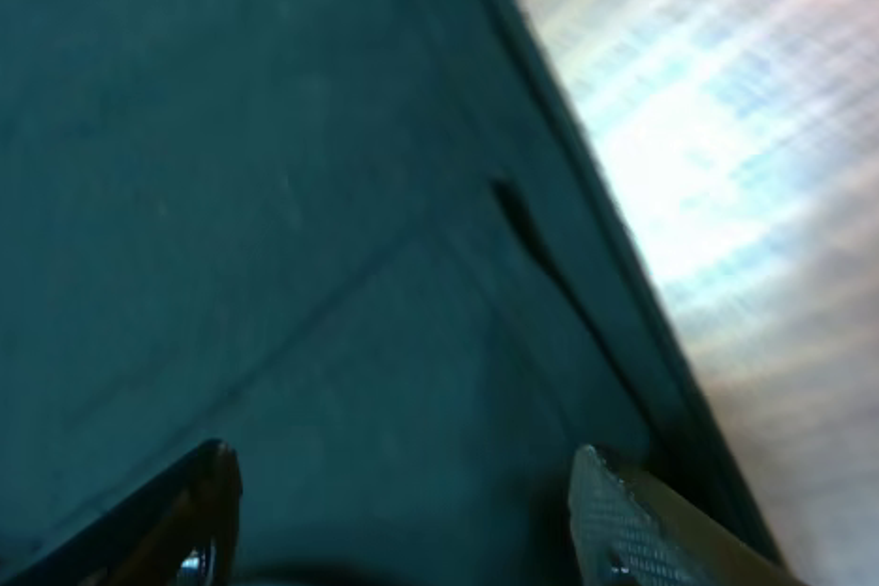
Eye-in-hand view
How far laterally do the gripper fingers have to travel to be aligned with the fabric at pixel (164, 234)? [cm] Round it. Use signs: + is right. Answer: -9
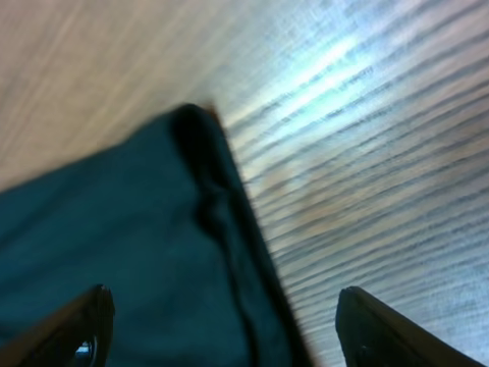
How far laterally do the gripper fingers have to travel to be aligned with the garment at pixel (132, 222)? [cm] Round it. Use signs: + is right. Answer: -6
